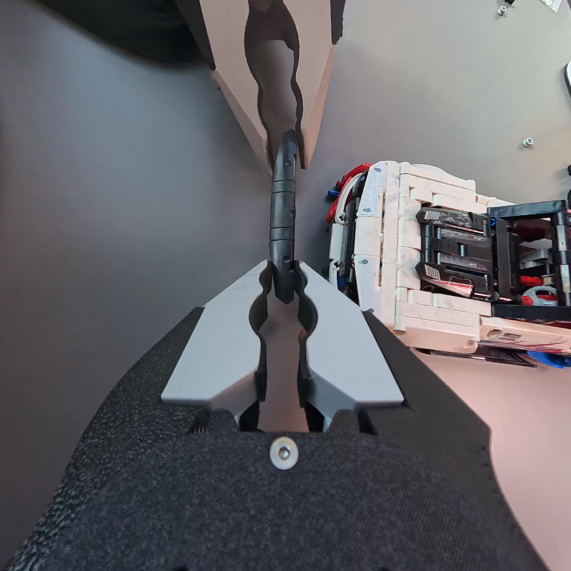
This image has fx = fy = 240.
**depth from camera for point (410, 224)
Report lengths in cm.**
14.2 centimetres

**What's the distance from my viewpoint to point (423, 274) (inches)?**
5.3 inches

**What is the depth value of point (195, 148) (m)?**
0.176 metres

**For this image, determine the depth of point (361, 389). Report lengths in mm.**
66 millimetres

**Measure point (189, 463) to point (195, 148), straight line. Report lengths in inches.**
7.6 inches

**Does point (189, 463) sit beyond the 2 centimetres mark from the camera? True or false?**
true

